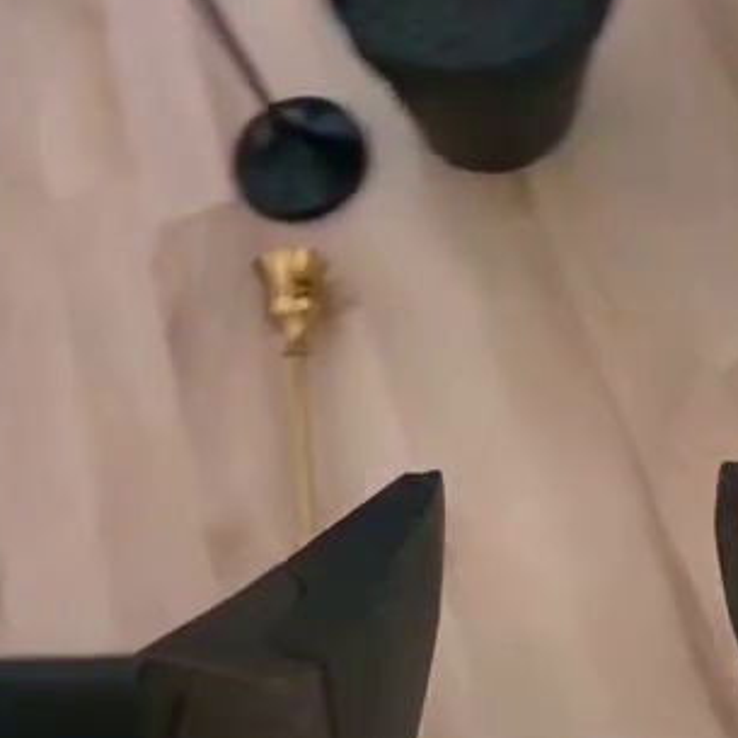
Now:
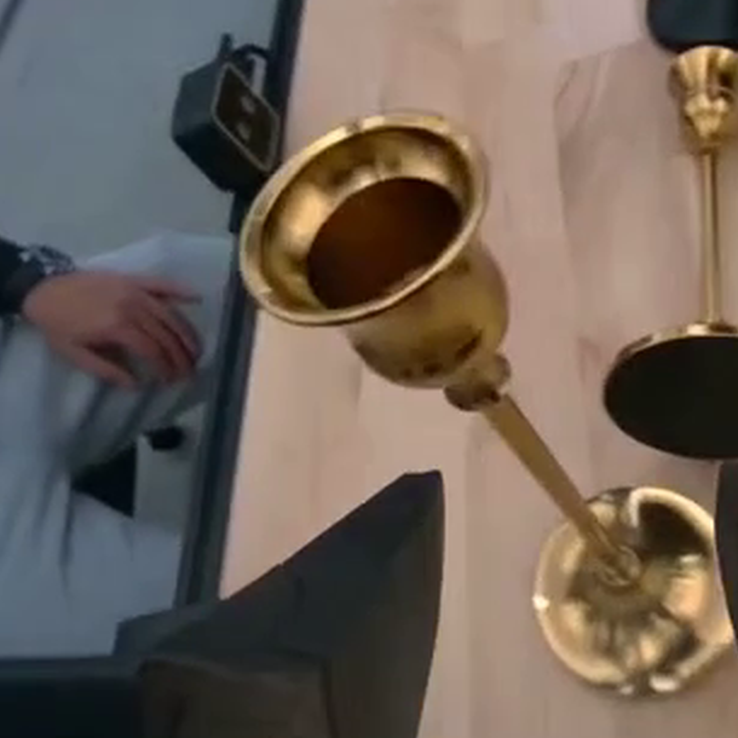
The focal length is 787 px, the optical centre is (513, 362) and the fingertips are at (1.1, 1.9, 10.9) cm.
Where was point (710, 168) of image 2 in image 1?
[300, 372]
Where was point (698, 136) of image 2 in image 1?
[285, 338]
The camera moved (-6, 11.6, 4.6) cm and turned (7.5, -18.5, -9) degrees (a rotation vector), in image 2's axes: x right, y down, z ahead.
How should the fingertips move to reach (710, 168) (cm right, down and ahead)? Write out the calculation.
In image 1: (300, 372)
Lens distortion: small
Without the rotation = (300, 372) rotated by (-7.5, 18.5, 9) degrees = (551, 461)
Disparity in y = 461 − 168 = 293 px
Pixels from centre = 461 − 362 = 99 px
Depth = (focal length × move down − pixels from centre × move ahead) ÷ disparity = (787 × 11.6 − 99 × 4.6) ÷ 293 = (9129.2 − 455.4) ÷ 293 = 8673.8 ÷ 293 = 29.6 cm
Right of the camera = (x − centre x) × depth ÷ focal length = (710 − 513) × 29.6 ÷ 787 = 7.4 cm
Down from the camera = (y − centre y) × depth ÷ focal length = (168 − 362) × 29.6 ÷ 787 = -7.3 cm
Offset = (right, down, depth) − fingertips = (7.4, -7.3, 29.6) − (1.1, 1.9, 10.9) = (6.3, -9.2, 18.7) cm
Between the fingers? no
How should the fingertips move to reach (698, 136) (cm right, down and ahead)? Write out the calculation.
In image 1: (285, 338)
Lens distortion: small
Without the rotation = (285, 338) rotated by (-7.5, 18.5, 9) degrees = (543, 426)
Disparity in y = 426 − 136 = 290 px
Pixels from centre = 426 − 362 = 64 px
Depth = (focal length × move down − pixels from centre × move ahead) ÷ disparity = (787 × 11.6 − 64 × 4.6) ÷ 290 = (9129.2 − 294.4) ÷ 290 = 8834.8 ÷ 290 = 30.5 cm
Right of the camera = (x − centre x) × depth ÷ focal length = (698 − 513) × 30.5 ÷ 787 = 7.2 cm
Down from the camera = (y − centre y) × depth ÷ focal length = (136 − 362) × 30.5 ÷ 787 = -8.8 cm
Offset = (right, down, depth) − fingertips = (7.2, -8.8, 30.5) − (1.1, 1.9, 10.9) = (6.1, -10.7, 19.6) cm
Between the fingers? no
